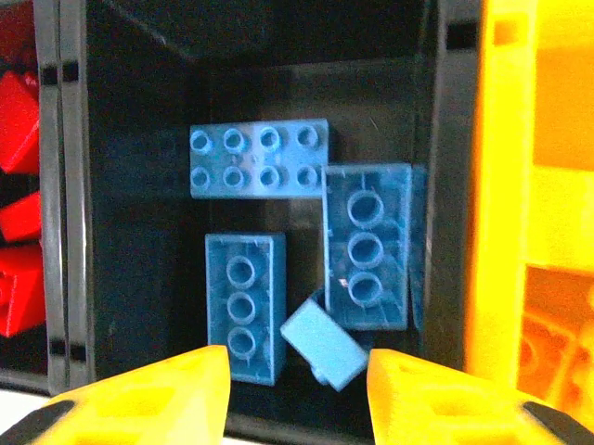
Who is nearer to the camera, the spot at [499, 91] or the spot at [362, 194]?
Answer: the spot at [499, 91]
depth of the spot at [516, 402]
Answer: approx. 2.5 in
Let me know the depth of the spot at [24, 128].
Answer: approx. 7.0 in
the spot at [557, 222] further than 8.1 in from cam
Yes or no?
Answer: no
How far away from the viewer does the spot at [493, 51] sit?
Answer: approx. 3.1 in
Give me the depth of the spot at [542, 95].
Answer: approx. 5.6 in
